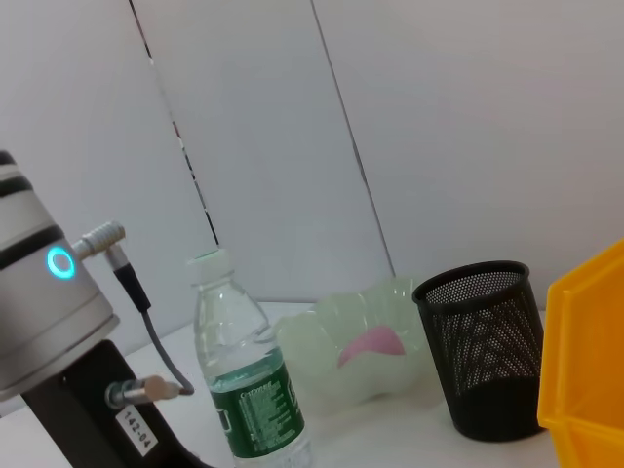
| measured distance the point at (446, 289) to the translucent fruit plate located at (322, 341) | 8.4 in |
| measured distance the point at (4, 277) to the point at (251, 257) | 27.5 in |
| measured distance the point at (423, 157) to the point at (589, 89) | 7.4 in |
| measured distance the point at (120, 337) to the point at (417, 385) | 23.0 in |
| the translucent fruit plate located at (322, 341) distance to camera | 24.9 in |
